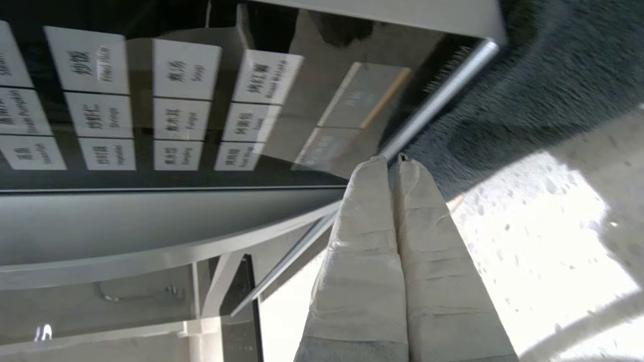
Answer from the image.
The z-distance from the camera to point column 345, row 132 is 0.154 m.
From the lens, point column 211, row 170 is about 0.158 m away.
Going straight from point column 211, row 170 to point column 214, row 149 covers 0.012 m.
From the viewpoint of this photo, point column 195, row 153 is 0.147 m away.
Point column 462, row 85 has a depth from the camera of 0.134 m.
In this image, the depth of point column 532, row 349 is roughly 0.139 m.
